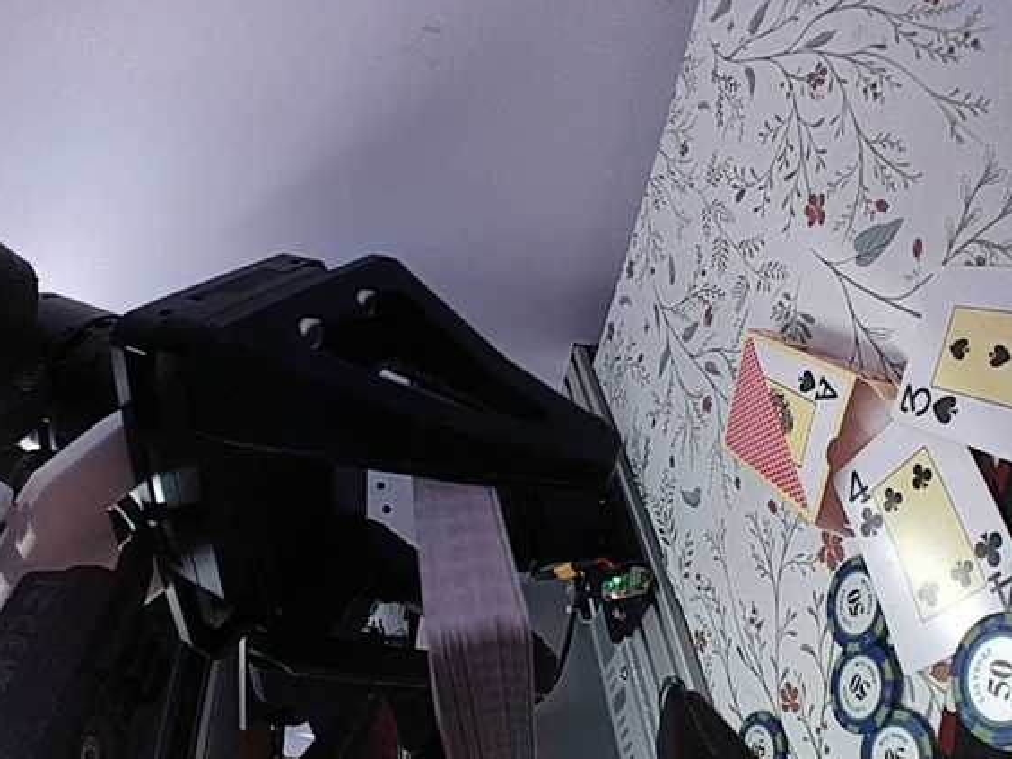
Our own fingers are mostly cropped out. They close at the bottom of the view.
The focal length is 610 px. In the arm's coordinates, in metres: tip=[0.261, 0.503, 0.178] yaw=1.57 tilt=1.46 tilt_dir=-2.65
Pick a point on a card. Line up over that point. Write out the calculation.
Card: at (939, 553)
Spot straight below the gripper: (522, 724)
Offset right in the image: about -0.031 m (measured parallel to the ground, though from here the point appears right of the landing spot)
Offset up in the image: about 0.048 m
Image right, in the arm's axes = (cos(yaw), sin(yaw)) = (cos(1.57), sin(1.57)) = (0.001, 1.000)
Image up, in the arm's axes = (-sin(yaw), cos(yaw)) = (-1.000, 0.001)
Move = offset right * image right + offset up * image up = -0.031 * (0.001, 1.000) + 0.048 * (-1.000, 0.001) = (-0.048, -0.031) m
Target = tip + move = (0.261, 0.503) + (-0.048, -0.031) = (0.213, 0.472) m
Length of the move = sqrt((-0.048)^2 + (-0.031)^2) = 0.057 m
Already lined up (within 0.02 m)? 0.057 >= 0.02, so no
